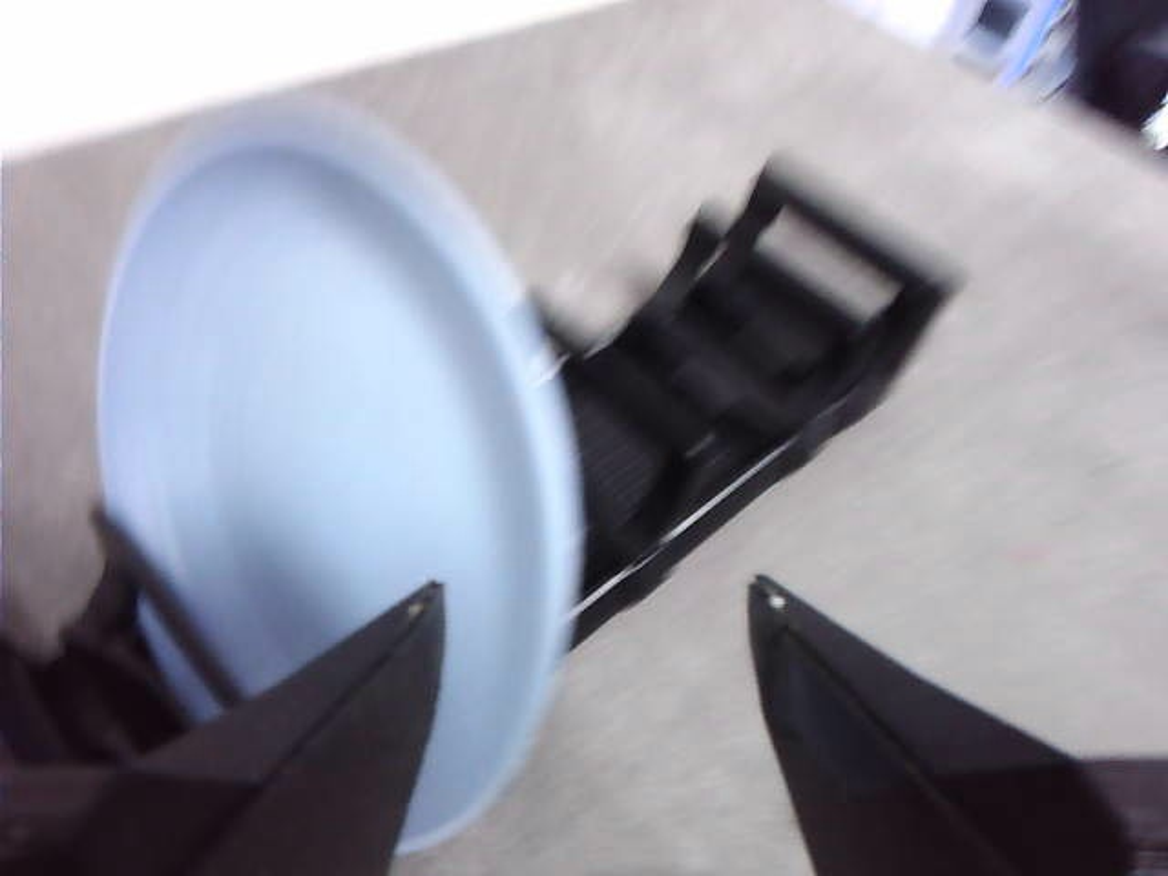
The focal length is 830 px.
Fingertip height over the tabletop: 19 centimetres
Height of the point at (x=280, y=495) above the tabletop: 8 centimetres
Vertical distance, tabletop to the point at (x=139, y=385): 9 centimetres
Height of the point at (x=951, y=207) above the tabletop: 0 centimetres
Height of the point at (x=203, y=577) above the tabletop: 6 centimetres
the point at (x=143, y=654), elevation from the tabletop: 3 centimetres
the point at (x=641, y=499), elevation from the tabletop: 3 centimetres
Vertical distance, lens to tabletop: 30 centimetres
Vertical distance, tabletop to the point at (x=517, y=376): 17 centimetres
